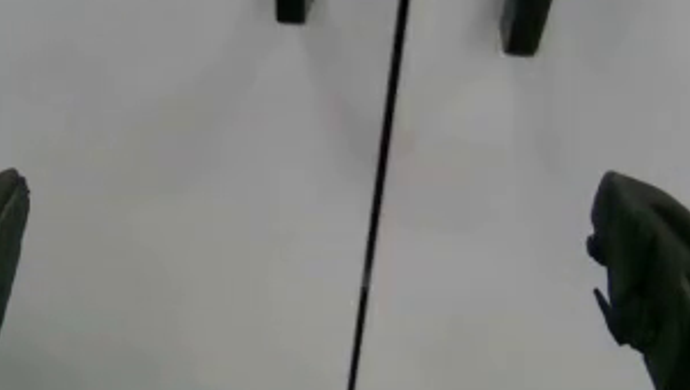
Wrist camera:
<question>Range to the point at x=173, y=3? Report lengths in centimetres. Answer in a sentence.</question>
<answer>The camera is separated from the point at x=173, y=3 by 26.9 cm.</answer>
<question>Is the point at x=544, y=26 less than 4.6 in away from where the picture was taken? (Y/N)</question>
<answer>N</answer>
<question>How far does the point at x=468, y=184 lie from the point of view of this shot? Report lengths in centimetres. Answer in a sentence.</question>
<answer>From where the picture was taken, the point at x=468, y=184 is about 32.1 cm away.</answer>
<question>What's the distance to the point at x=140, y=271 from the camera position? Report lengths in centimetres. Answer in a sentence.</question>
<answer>The z-distance from the camera to the point at x=140, y=271 is 38.6 cm.</answer>
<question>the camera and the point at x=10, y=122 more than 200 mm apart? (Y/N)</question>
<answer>Y</answer>
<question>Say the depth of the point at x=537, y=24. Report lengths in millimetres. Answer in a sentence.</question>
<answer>The range from the camera to the point at x=537, y=24 is 255 mm.</answer>
